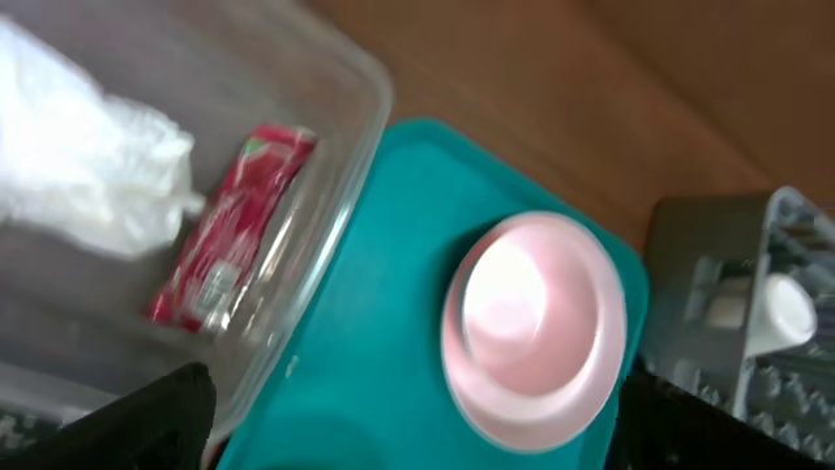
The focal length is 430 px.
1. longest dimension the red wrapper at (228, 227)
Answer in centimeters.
It's 13.4 cm long.
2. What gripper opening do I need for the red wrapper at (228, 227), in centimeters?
3.8 cm
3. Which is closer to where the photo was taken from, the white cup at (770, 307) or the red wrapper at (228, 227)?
The nearer one is the red wrapper.
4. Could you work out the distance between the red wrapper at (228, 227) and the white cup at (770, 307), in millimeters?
Looks like 403 mm.
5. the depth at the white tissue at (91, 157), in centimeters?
Roughly 21.0 cm from the viewpoint.
